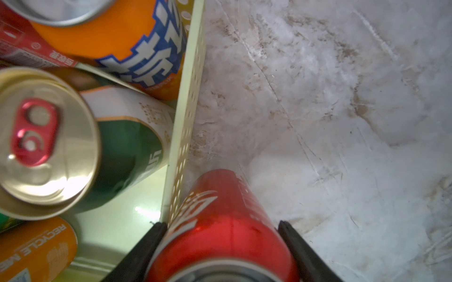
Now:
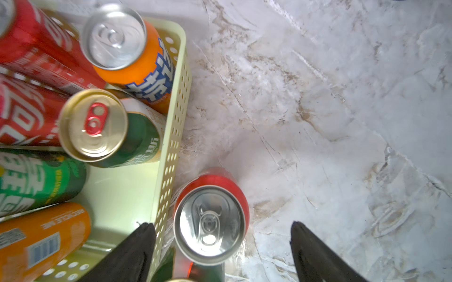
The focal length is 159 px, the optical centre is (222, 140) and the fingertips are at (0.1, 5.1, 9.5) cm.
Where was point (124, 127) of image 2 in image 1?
[93, 148]
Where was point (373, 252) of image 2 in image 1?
[422, 280]
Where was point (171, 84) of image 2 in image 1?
[179, 59]
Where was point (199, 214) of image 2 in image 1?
out of view
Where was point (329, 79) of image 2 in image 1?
[402, 57]
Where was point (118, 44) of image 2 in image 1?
out of view
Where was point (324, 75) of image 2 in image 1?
[395, 51]
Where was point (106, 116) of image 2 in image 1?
[55, 127]
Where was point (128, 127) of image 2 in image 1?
[103, 148]
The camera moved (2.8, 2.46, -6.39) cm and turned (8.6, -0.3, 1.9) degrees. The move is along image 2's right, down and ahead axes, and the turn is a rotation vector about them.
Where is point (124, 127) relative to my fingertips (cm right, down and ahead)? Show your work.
Match in image 1: (93, 148)
Lens distortion: small
Corrected for the turn = (93, 148) rotated by (-8.6, 0.3, -1.9) degrees = (92, 177)
Parallax in y = 177 - 127 = 50 px
Pixels from centre = 177 - 140 = 37 px
Depth = (focal length · move down - pixels from centre · move ahead) / parallax = (159 · 2.46 - 37 · (-6.39)) / 50 = (391.14 - (-236.43)) / 50 = 627.57 / 50 = 12.6 cm
Right of the camera = (x - centre x) · depth / focal length = (124 - 222) · 12.6 / 159 = -7.8 cm
Down from the camera = (y - centre y) · depth / focal length = (127 - 140) · 12.6 / 159 = -1.0 cm
Offset = (right, down, depth) - fingertips = (-7.8, -1.0, 12.6) - (0.1, 5.1, 9.5) = (-7.9, -6.1, 3.1) cm
Between the fingers? no
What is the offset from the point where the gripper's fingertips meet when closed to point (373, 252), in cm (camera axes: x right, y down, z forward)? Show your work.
Match in image 1: (422, 280)
Lens distortion: small
Corrected for the turn = (422, 280) rotated by (-8.6, 0.3, -1.9) degrees = (463, 322)
Parallax in x = 463 - 373 = 90 px
Pixels from centre = 463 - 222 = 241 px
Depth = (focal length · move right - pixels from centre · move ahead) / parallax = (159 · 2.8 - 241 · (-6.39)) / 90 = (445.2 - (-1539.99)) / 90 = 1985.19 / 90 = 22.1 cm
Right of the camera ≈ 21.1 cm
Down from the camera ≈ 14.6 cm
Offset = (right, down, depth) - fingertips = (21.1, 14.6, 22.1) - (0.1, 5.1, 9.5) = (21.0, 9.5, 12.6) cm
Between the fingers? no
